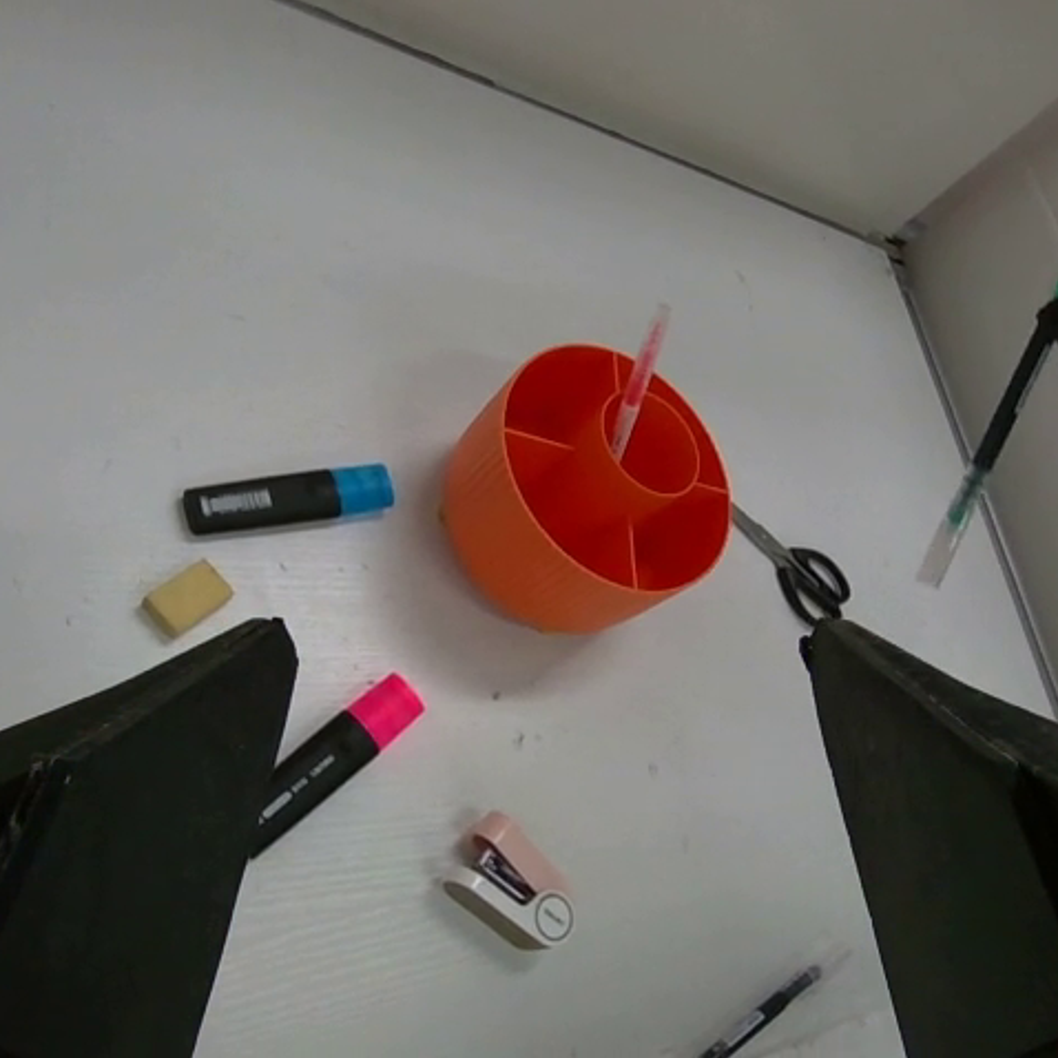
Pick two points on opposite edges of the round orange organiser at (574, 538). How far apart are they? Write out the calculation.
Actual span: about 14.0 cm
Edges: (515, 373), (645, 607)
Span in the image = sqrt((645 - 515)^2 + (607 - 373)^2) = 268 px
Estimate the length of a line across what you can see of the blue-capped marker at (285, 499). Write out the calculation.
Actual span: about 10.2 cm
Edges: (185, 512), (389, 486)
Span in the image = sqrt((389 - 185)^2 + (512 - 486)^2) = 206 px
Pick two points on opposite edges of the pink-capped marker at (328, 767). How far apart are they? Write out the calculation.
Actual span: about 2.5 cm
Edges: (307, 742), (343, 785)
Span in the image = sqrt((343 - 307)^2 + (785 - 742)^2) = 56 px
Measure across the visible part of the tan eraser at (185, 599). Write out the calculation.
Actual span: about 3.3 cm
Edges: (155, 621), (219, 576)
Span in the image = sqrt((219 - 155)^2 + (621 - 576)^2) = 78 px
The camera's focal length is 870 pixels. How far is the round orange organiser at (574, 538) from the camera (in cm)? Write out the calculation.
Distance from the camera = focal length * actual span / span in the image = 870 * 14.0 / 268 = 45.4 cm
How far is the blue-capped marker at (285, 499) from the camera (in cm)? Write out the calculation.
Distance from the camera = focal length * actual span / span in the image = 870 * 10.2 / 206 = 43.1 cm
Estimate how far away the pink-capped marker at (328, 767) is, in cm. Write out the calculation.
Distance from the camera = focal length * actual span / span in the image = 870 * 2.5 / 56 = 38.8 cm
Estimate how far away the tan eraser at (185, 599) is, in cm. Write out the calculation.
Distance from the camera = focal length * actual span / span in the image = 870 * 3.3 / 78 = 36.8 cm
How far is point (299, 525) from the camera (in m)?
0.447
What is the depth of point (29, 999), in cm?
8.0
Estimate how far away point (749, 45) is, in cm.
71.7
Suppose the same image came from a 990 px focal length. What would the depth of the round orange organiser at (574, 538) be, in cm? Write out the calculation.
Distance from the camera = focal length * actual span / span in the image = 990 * 14.0 / 268 = 51.7 cm
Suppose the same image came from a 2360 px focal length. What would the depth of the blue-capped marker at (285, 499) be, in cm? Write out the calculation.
Distance from the camera = focal length * actual span / span in the image = 2360 * 10.2 / 206 = 116.9 cm
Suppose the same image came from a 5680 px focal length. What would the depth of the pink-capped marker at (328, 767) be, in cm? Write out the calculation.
Distance from the camera = focal length * actual span / span in the image = 5680 * 2.5 / 56 = 253.6 cm
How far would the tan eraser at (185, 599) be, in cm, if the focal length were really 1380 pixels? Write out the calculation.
Distance from the camera = focal length * actual span / span in the image = 1380 * 3.3 / 78 = 58.4 cm
